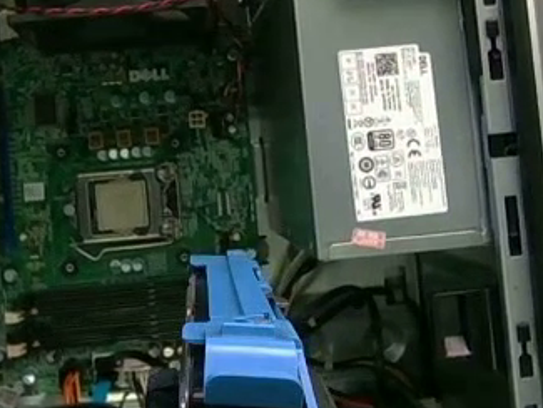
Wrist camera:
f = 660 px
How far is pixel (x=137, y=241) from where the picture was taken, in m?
0.426 m
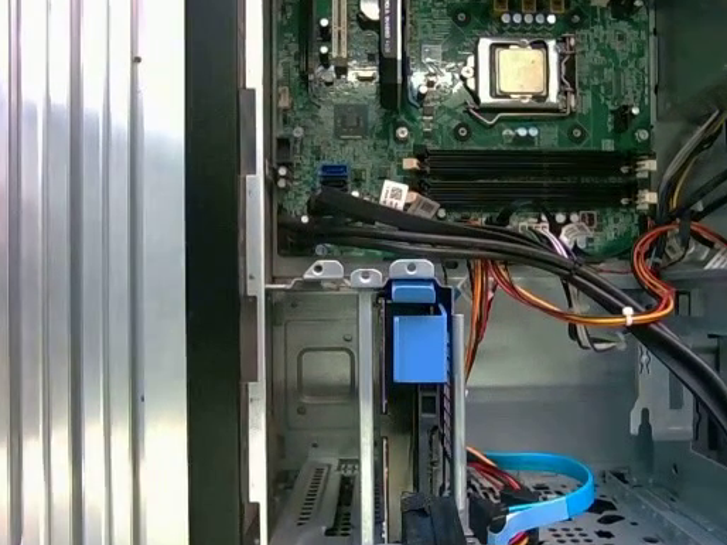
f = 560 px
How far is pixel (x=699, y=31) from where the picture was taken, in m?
0.320 m
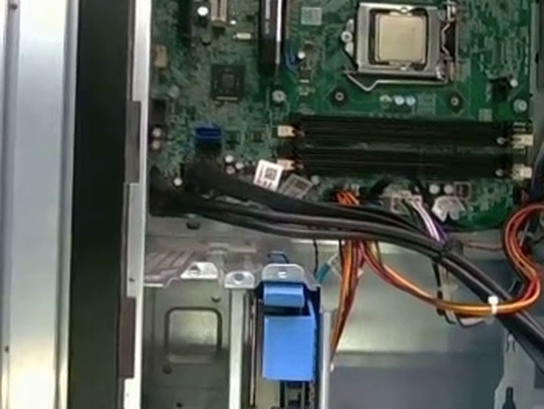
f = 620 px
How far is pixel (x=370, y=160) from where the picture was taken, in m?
0.390 m
